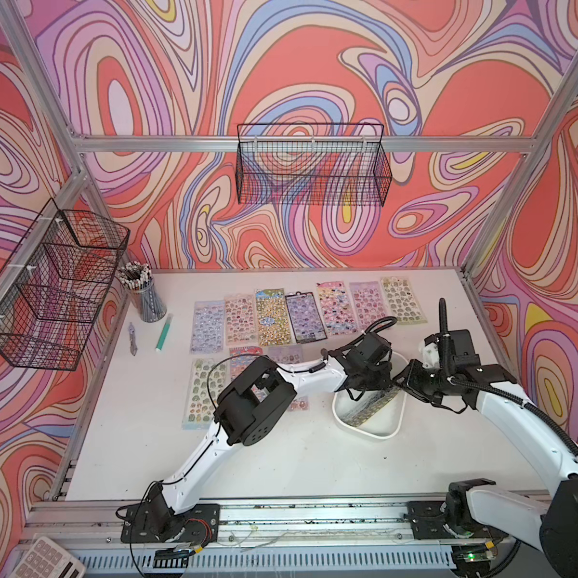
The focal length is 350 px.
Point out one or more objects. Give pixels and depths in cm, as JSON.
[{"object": "white keypad device", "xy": [43, 558], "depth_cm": 69.3}, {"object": "mesh pen cup with pens", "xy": [137, 279], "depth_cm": 95.6}, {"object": "blue grey pen", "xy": [131, 330], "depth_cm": 105.4}]
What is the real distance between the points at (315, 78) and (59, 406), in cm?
100.6
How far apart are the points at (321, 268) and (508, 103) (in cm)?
68.2
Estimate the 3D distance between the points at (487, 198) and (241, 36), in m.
0.809
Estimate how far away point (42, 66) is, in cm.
77.6
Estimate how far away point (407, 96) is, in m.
0.856
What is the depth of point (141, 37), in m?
0.758
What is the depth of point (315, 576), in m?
0.699
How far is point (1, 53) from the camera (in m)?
0.714
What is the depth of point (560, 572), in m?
0.433
